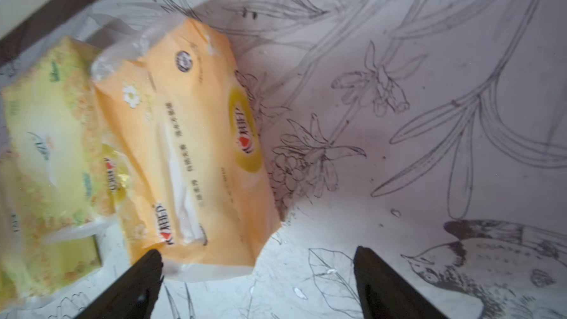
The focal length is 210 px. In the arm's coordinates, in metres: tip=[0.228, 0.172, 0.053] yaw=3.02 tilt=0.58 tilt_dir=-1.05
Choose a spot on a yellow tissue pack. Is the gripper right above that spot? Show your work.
Yellow tissue pack: pixel (49, 110)
Where the gripper would land: (282, 229)
Gap right in the picture ≈ -0.173 m
Gap up in the picture ≈ 0.071 m
Picture right, in the arm's axes = (cos(yaw), sin(yaw)) = (cos(3.02), sin(3.02)) = (-0.993, 0.121)
Picture up, in the arm's axes = (-sin(yaw), cos(yaw)) = (-0.121, -0.993)
Move = gap right × picture right + gap up × picture up = -0.173 × (-0.993, 0.121) + 0.071 × (-0.121, -0.993) = (0.163, -0.091) m
Goal = tip + move = (0.228, 0.172) + (0.163, -0.091) = (0.391, 0.081) m
Length of the move = √(0.163² + (-0.091)²) = 0.187 m
Lined up (within 0.02 m)? 0.187 ≥ 0.02, so no
